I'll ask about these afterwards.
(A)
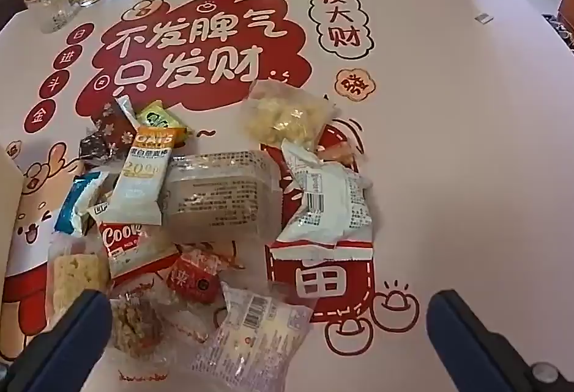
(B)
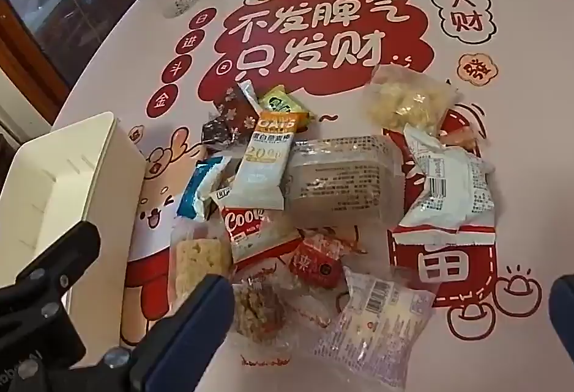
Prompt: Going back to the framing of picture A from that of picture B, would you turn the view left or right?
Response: right

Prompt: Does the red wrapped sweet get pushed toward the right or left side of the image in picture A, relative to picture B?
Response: left

